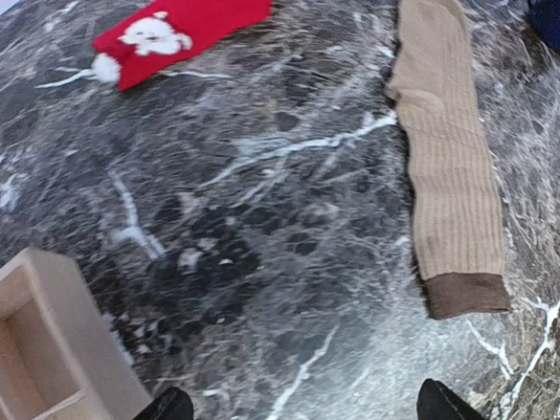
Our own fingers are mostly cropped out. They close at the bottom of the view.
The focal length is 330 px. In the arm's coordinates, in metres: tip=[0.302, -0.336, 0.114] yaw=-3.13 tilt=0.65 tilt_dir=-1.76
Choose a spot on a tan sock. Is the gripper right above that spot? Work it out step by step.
Tan sock: pixel (450, 183)
Where the gripper would land: (278, 353)
Error right in the picture ≈ 0.126 m
Error up in the picture ≈ 0.112 m
Picture right, in the arm's axes = (cos(yaw), sin(yaw)) = (cos(-3.13), sin(-3.13)) = (-1.000, -0.012)
Picture up, in the arm's axes = (-sin(yaw), cos(yaw)) = (0.012, -1.000)
Move = error right × picture right + error up × picture up = 0.126 × (-1.000, -0.012) + 0.112 × (0.012, -1.000) = (-0.125, -0.114) m
Goal = tip + move = (0.302, -0.336) + (-0.125, -0.114) = (0.177, -0.450) m
Distance to move = √((-0.125)² + (-0.114)²) = 0.169 m
Lined up (within 0.02 m)? 0.169 ≥ 0.02, so no
